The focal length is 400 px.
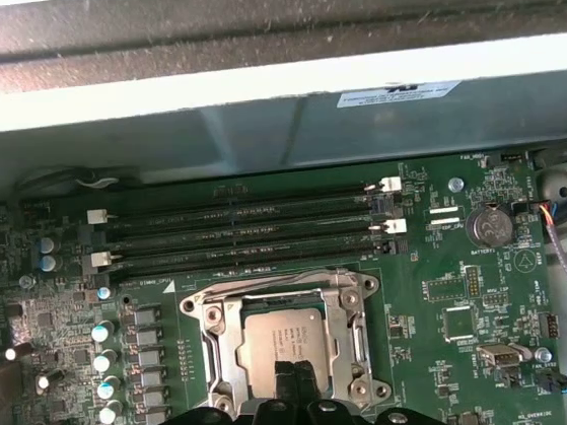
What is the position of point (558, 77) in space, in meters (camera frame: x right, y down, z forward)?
(0.073, -0.036, 0.109)

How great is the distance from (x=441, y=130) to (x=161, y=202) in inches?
5.36

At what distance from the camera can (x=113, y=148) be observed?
0.468 ft

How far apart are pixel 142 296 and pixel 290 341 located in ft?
0.259

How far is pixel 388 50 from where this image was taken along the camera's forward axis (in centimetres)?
6.2

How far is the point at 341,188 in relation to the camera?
0.684 ft

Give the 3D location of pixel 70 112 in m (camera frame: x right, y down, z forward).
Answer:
(-0.032, -0.015, 0.060)

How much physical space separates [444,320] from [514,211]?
6.9cm

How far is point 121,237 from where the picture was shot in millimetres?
200

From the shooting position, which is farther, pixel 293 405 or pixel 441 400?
pixel 441 400

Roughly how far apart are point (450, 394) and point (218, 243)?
0.145 metres

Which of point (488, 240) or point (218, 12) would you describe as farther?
point (488, 240)

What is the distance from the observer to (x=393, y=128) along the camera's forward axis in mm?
147

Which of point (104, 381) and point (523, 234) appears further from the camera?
point (523, 234)

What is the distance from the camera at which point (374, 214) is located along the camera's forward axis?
0.205m

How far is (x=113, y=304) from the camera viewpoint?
202mm

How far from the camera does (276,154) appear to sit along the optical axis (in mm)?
170
